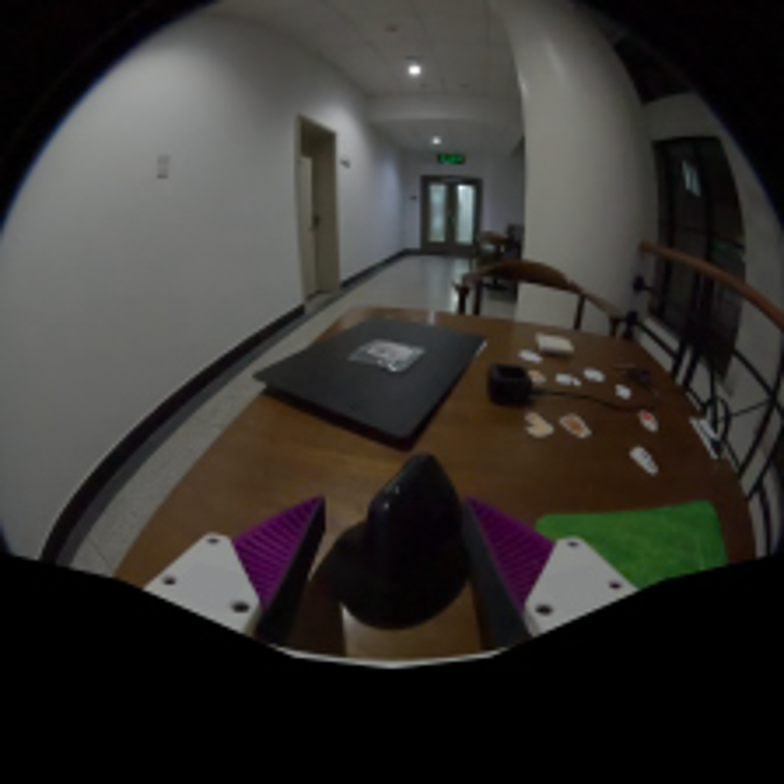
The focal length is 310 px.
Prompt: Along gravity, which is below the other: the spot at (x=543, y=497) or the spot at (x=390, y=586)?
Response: The spot at (x=543, y=497).

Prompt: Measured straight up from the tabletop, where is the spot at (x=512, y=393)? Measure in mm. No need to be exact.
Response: 16 millimeters.

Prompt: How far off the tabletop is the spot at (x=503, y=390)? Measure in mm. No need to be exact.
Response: 19 millimeters.

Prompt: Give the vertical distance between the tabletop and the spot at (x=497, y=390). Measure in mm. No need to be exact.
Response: 18 millimeters.

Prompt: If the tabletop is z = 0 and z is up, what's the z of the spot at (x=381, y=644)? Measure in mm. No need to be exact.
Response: 0 millimeters.

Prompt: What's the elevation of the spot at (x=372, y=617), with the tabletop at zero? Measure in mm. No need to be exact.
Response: 17 millimeters.

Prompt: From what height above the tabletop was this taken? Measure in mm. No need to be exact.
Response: 199 millimeters.

